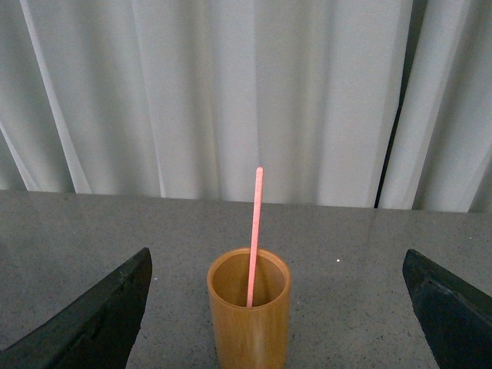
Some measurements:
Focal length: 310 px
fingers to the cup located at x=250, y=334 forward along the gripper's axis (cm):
9.5
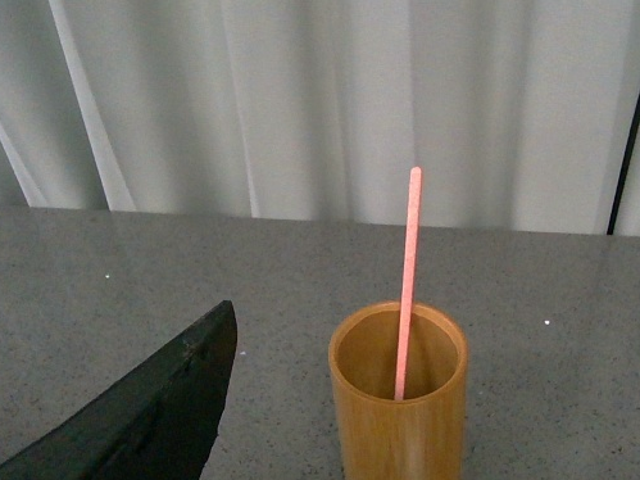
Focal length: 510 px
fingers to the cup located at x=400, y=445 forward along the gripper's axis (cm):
9.5
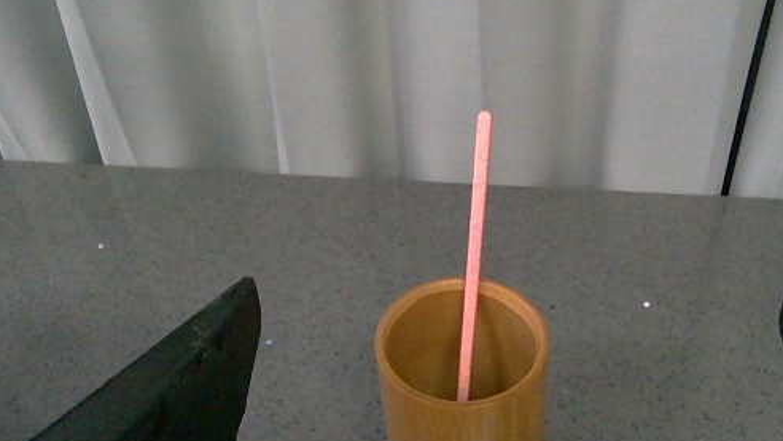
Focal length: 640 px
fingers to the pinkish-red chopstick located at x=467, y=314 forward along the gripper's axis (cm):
15.5
